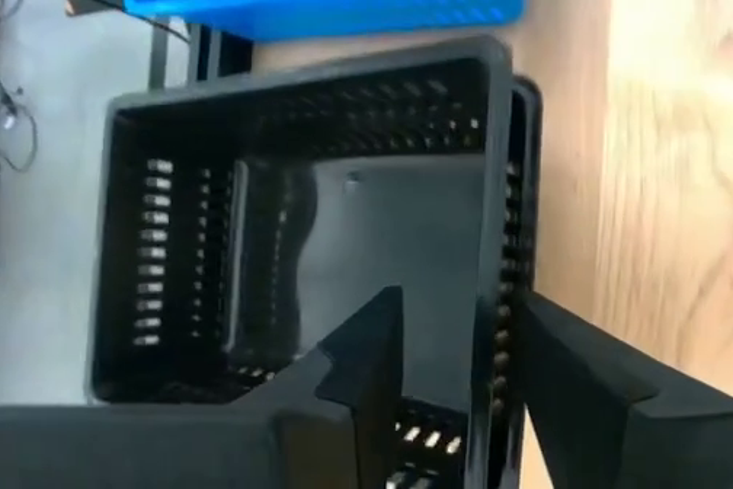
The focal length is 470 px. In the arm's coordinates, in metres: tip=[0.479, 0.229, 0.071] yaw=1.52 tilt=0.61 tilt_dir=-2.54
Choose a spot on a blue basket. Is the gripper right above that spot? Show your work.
Blue basket: at (265, 2)
Going straight down, the gripper lands at: (516, 304)
Offset right in the picture ≈ -0.069 m
Offset up in the picture ≈ 0.102 m
Picture right, in the arm's axes = (cos(yaw), sin(yaw)) = (cos(1.52), sin(1.52)) = (0.051, 0.999)
Picture up, in the arm's axes = (-sin(yaw), cos(yaw)) = (-0.999, 0.051)
Move = offset right · picture right + offset up · picture up = -0.069 · (0.051, 0.999) + 0.102 · (-0.999, 0.051) = (-0.105, -0.064) m
New position = tip + move = (0.479, 0.229) + (-0.105, -0.064) = (0.374, 0.165) m
Distance to move = √((-0.105)² + (-0.064)²) = 0.123 m
Lined up (within 0.02 m)? 0.123 ≥ 0.02, so no
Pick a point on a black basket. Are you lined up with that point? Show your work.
Black basket: at (320, 184)
Going straight down, the gripper lands at: (516, 304)
Offset right in the picture ≈ -0.075 m
Offset up in the picture ≈ 0.048 m
Picture right, in the arm's axes = (cos(yaw), sin(yaw)) = (cos(1.52), sin(1.52)) = (0.051, 0.999)
Picture up, in the arm's axes = (-sin(yaw), cos(yaw)) = (-0.999, 0.051)
Move = offset right · picture right + offset up · picture up = -0.075 · (0.051, 0.999) + 0.048 · (-0.999, 0.051) = (-0.052, -0.072) m
New position = tip + move = (0.479, 0.229) + (-0.052, -0.072) = (0.427, 0.157) m
Distance to move = √((-0.052)² + (-0.072)²) = 0.089 m
Lined up (within 0.02 m)? 0.089 ≥ 0.02, so no
